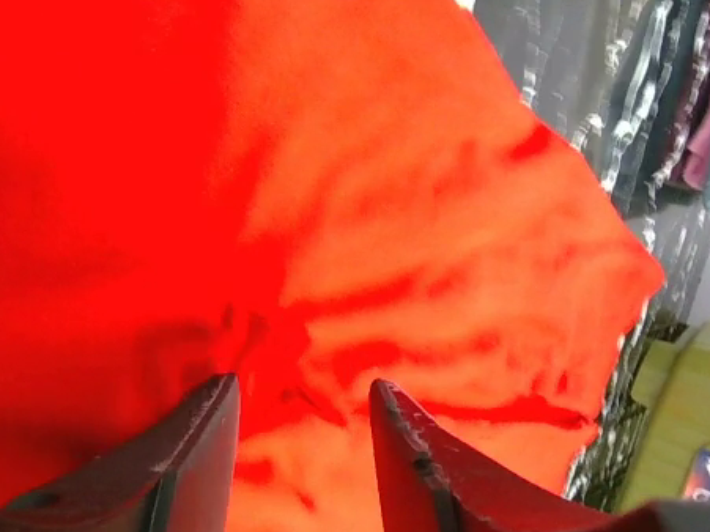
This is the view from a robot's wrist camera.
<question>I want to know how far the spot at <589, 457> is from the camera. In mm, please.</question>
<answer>530 mm</answer>
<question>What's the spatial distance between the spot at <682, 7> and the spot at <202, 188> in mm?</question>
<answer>353 mm</answer>
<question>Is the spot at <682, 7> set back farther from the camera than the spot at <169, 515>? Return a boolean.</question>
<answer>True</answer>
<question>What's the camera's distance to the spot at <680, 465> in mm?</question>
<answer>536 mm</answer>
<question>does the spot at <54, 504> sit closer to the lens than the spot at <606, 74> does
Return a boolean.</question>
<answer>True</answer>
